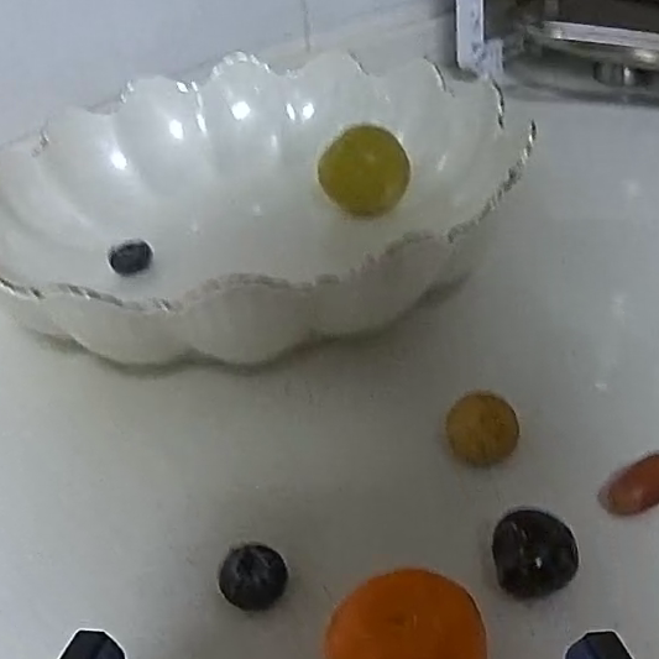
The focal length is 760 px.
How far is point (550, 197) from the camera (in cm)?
42.6
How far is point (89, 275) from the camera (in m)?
0.376
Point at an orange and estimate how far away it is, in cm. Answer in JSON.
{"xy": [403, 639], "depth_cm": 19.2}
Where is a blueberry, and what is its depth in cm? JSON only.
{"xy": [252, 578], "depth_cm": 23.6}
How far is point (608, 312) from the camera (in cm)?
33.9
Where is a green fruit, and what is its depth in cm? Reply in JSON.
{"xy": [362, 171], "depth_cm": 37.5}
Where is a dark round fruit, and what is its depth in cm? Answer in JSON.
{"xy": [534, 550], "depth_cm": 22.4}
